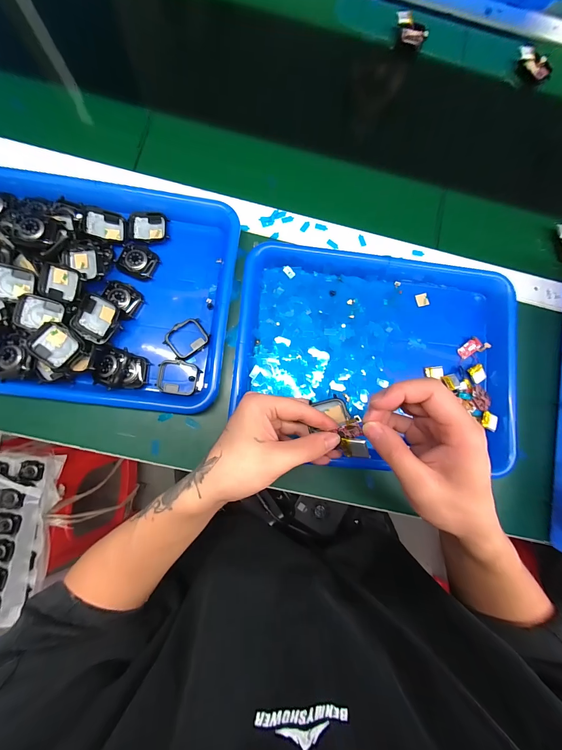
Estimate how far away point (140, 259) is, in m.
0.328
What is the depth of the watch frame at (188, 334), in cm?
33.1
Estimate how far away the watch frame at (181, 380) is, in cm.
32.7
